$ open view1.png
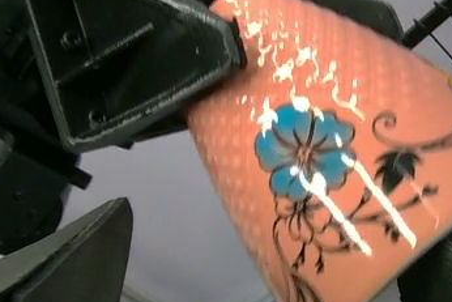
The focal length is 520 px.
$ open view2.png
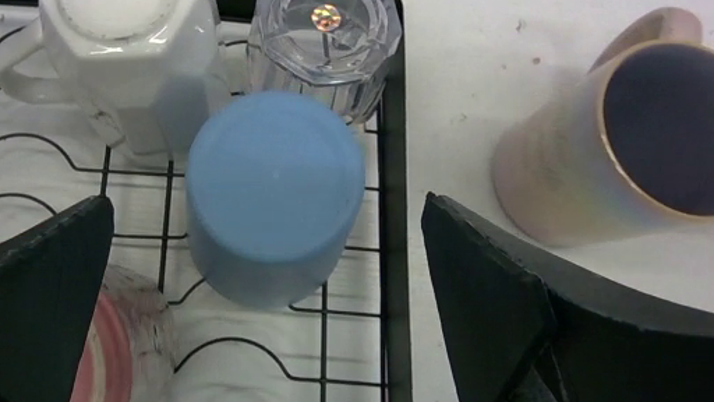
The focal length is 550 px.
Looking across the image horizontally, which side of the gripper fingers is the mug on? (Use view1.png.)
Right.
